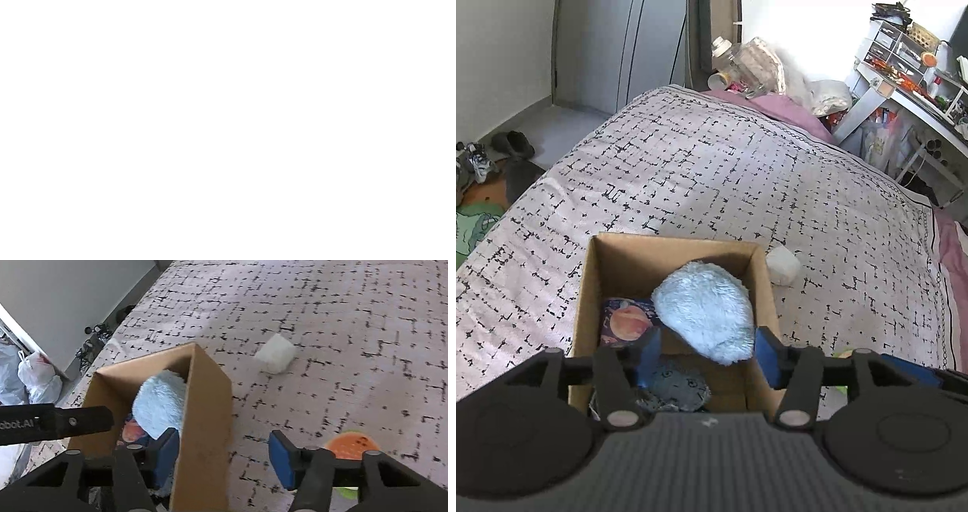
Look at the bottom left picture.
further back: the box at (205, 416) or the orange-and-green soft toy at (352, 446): box
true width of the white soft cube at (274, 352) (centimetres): 4.3
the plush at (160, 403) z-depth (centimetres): 26.3
